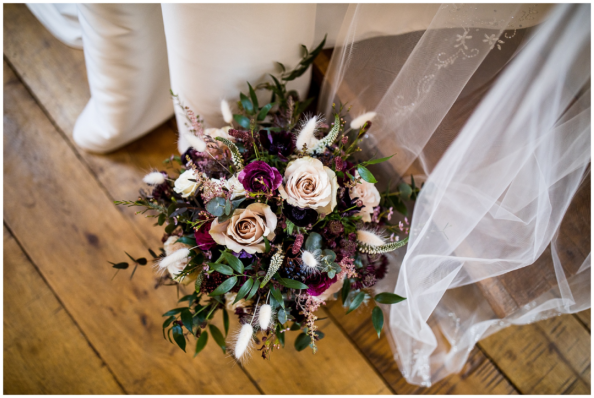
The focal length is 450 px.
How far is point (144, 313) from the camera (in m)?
0.748
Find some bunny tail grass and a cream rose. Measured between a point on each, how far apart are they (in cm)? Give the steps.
Bunny tail grass: at (243, 343), depth ≈ 46.3 cm
Cream rose: at (246, 229), depth ≈ 45.7 cm
Offset across the image ≈ 11.8 cm
Depth offset = 46.3 - 45.7 = 0.6 cm
Straight-line distance = √(offset across the image² + depth offset²) = √(11.8² + 0.6²) = 11.8 cm
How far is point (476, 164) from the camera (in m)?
0.481
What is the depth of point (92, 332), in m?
0.748
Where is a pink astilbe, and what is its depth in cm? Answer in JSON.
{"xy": [309, 316], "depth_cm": 49.9}
